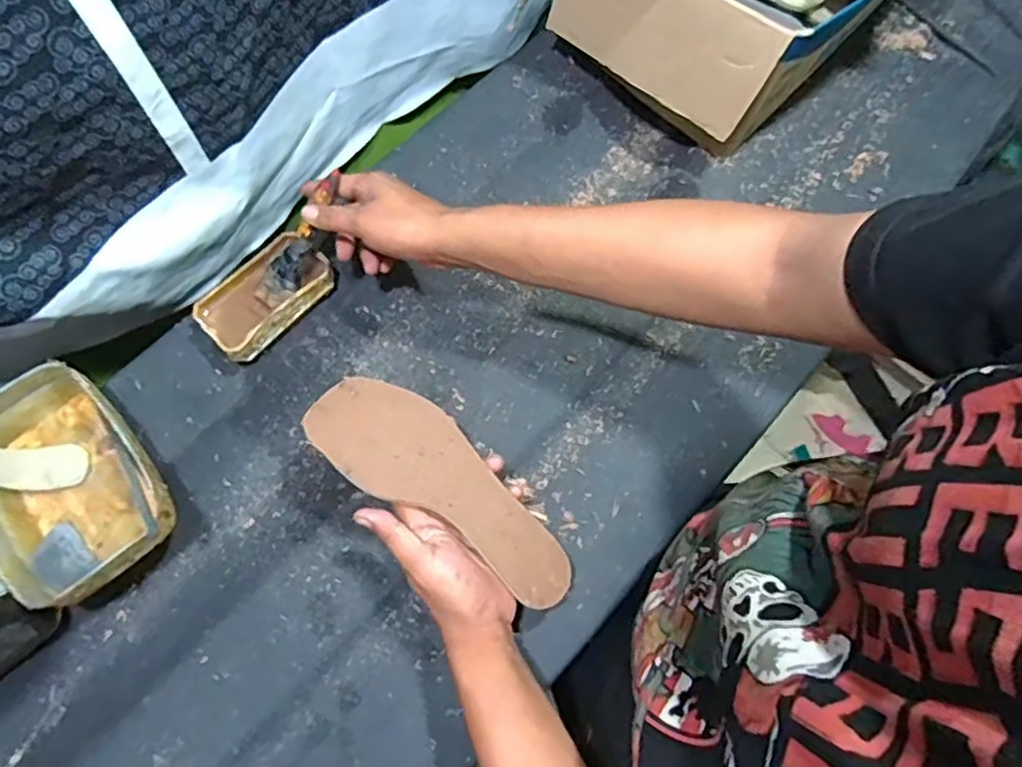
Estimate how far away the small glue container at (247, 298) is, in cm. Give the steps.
Opposite edges: (216, 346), (321, 253)
True size: about 13.4 cm
Size in pixels = sqrt((321 - 216)^2 + (346 - 253)^2) = 140 px
Focal length: about 660 px
Depth = focal length * true size / size in pixels = 660 * 13.4 / 140 = 63.2 cm
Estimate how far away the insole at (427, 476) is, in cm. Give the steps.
Opposite edges: (320, 396), (573, 576)
True size: about 24.6 cm
Size in pixels = sqrt((573 - 320)^2 + (576 - 396)^2) = 310 px
Depth = focal length * true size / size in pixels = 660 * 24.6 / 310 = 52.4 cm
